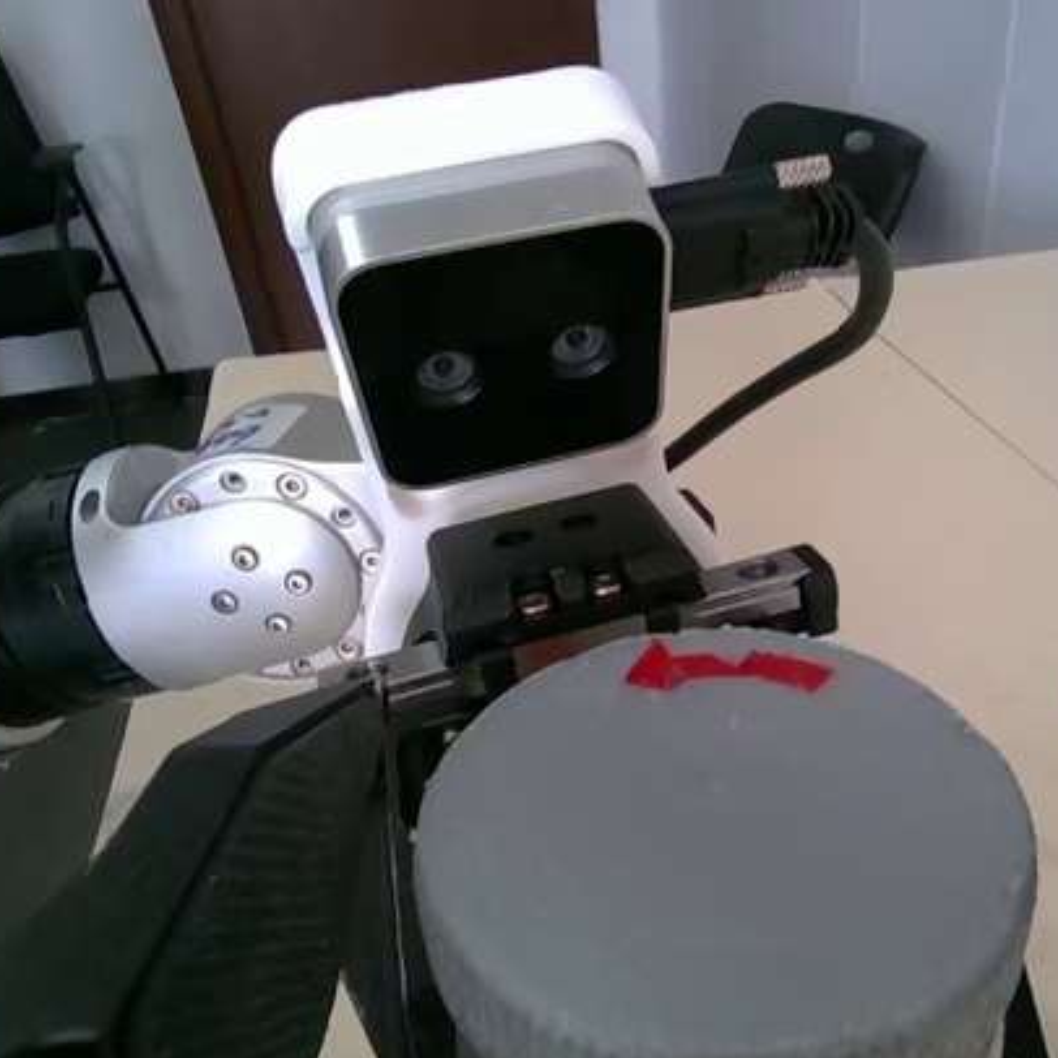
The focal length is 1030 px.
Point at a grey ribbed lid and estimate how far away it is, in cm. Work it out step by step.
Position in the image: (723, 863)
Edges: (420, 889), (1033, 889)
Size in pixels = 1033 - 420 = 613 px
Actual size: about 4.4 cm
Depth = focal length * actual size / size in pixels = 1030 * 4.4 / 613 = 7.4 cm
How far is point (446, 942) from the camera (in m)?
0.071
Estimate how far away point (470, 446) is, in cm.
14.1
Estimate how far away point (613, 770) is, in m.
0.080
